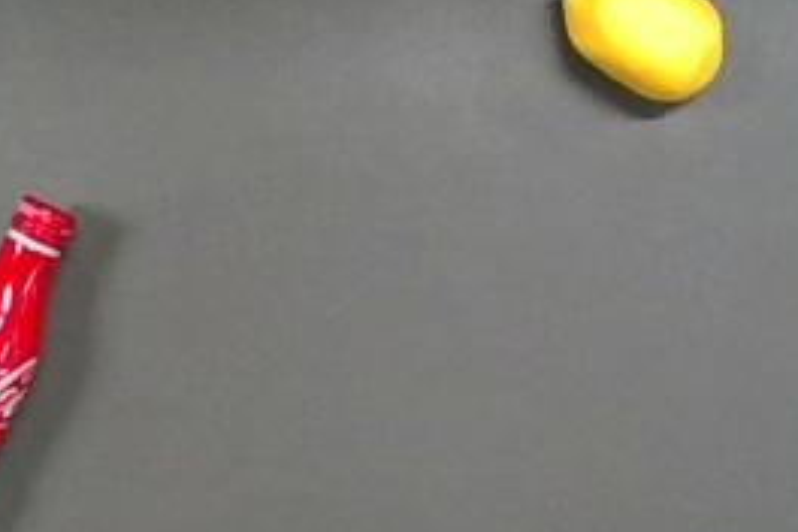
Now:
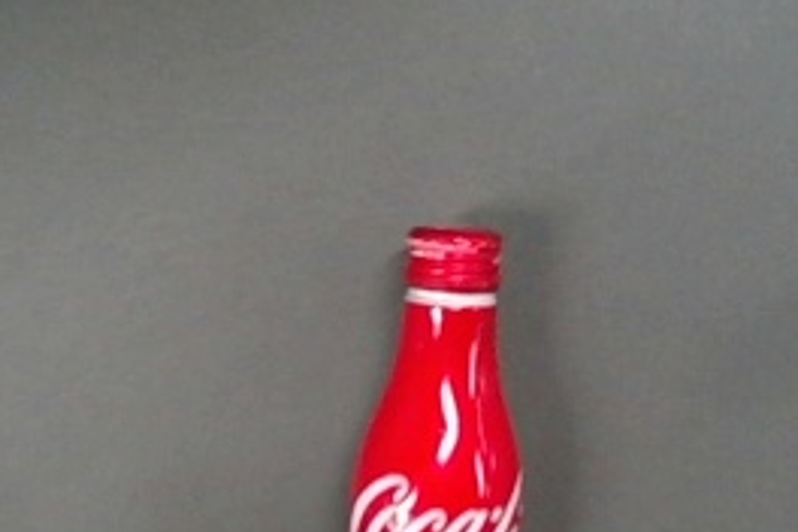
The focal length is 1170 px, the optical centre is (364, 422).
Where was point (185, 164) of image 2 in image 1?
out of view
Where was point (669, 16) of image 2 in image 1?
[229, 144]
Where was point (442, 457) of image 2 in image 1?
out of view
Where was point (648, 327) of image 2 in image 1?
[154, 315]
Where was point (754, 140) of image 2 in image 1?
[251, 233]
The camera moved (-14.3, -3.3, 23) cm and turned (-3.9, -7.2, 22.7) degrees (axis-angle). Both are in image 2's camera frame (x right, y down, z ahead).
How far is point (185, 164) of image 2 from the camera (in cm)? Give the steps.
Match in image 1: out of view, so can't triangulate
Depth ≈ 36.1 cm
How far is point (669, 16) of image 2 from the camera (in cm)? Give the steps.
Match in image 1: (229, 144)
Lens distortion: small
With the camera's turn undone = (229, 144) rotated by (3.9, 7.2, -22.7) degrees = (259, 110)
Disparity in x = 259 - 669 = -410 px
Pixels from centre = 259 - 364 = -105 px
Depth = (focal length × move right - pixels from centre × move ahead) / disparity = (1170 × (-14.3) - (-105) × 23) / (-410) = (-16731 - (-2415)) / (-410) = -14316 / (-410) = 34.9 cm
